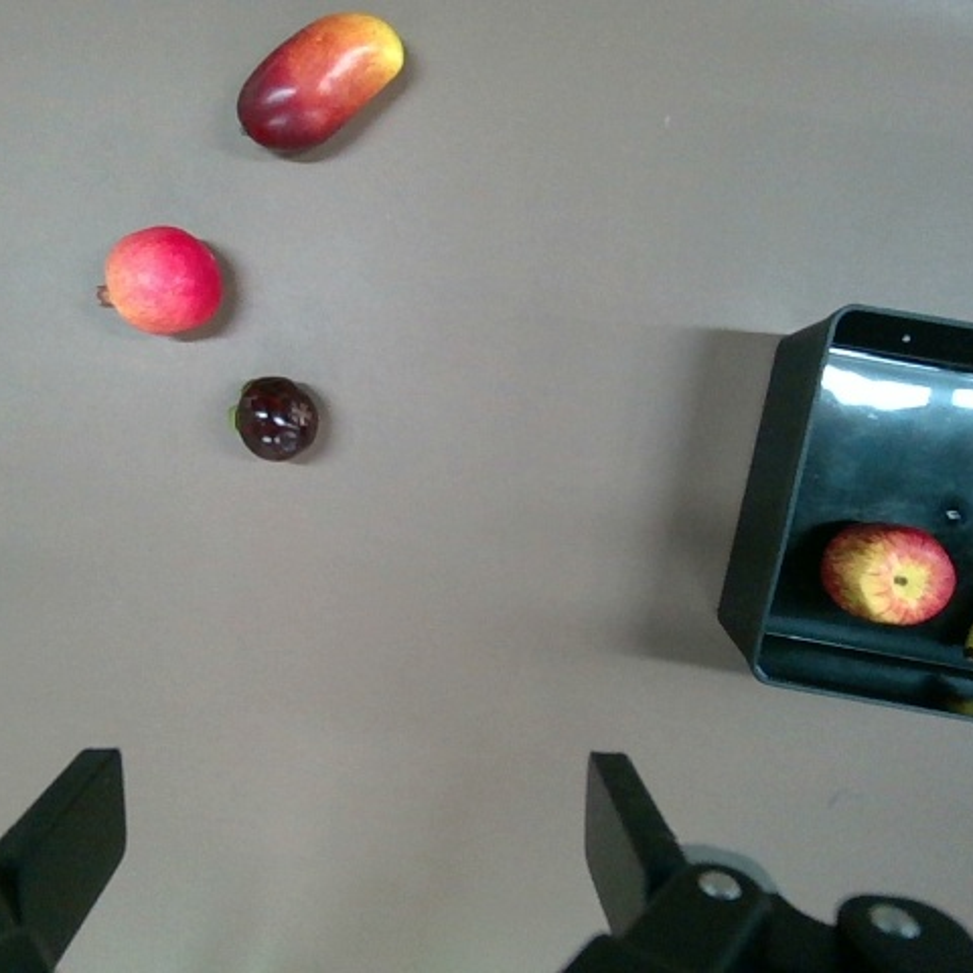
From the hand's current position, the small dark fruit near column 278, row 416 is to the left.
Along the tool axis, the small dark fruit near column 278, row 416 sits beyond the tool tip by 39.7cm.
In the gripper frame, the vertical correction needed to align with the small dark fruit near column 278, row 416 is 8.3cm up.
